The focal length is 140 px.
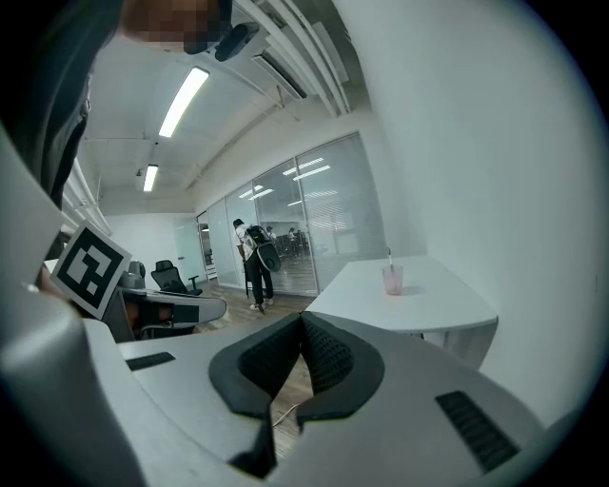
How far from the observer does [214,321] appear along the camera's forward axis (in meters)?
1.790

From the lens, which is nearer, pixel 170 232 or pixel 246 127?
pixel 246 127

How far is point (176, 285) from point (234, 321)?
1.250m

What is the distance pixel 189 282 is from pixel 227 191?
320.4cm

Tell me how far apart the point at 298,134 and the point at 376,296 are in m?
2.629

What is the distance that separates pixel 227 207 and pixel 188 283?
9.581 feet

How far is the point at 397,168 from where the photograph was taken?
1362 millimetres

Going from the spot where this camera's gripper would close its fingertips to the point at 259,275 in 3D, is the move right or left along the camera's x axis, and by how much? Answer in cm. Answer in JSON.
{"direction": "left", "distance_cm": 64.8}

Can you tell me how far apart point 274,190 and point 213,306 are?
2608mm

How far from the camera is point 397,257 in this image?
1640 mm

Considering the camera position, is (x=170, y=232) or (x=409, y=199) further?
(x=170, y=232)

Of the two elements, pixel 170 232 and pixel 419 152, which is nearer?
pixel 419 152

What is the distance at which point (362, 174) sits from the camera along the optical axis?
1765mm

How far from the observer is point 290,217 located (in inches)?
95.12

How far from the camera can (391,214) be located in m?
1.625

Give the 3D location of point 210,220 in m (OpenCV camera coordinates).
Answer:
(-2.677, -0.625, 3.776)

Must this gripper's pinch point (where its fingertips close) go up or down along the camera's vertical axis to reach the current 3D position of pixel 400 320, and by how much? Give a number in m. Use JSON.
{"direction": "down", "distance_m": 0.165}

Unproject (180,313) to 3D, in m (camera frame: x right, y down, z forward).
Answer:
(-0.125, 0.074, 0.112)

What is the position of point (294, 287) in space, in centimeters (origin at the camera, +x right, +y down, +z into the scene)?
(-14.5, 85.1, 257.2)

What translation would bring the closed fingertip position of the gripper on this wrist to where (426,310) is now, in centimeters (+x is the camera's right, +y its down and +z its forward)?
(37.1, 14.9, 21.3)

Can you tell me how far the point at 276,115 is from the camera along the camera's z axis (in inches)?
89.32

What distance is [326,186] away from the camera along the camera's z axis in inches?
80.21

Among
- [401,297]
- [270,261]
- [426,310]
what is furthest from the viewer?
[270,261]

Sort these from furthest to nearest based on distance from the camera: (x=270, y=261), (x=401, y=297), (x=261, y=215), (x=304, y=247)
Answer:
(x=261, y=215), (x=304, y=247), (x=270, y=261), (x=401, y=297)

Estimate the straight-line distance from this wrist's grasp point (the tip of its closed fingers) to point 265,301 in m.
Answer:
2.571

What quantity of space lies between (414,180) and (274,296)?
2741mm

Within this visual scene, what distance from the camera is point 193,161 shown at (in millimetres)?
2987
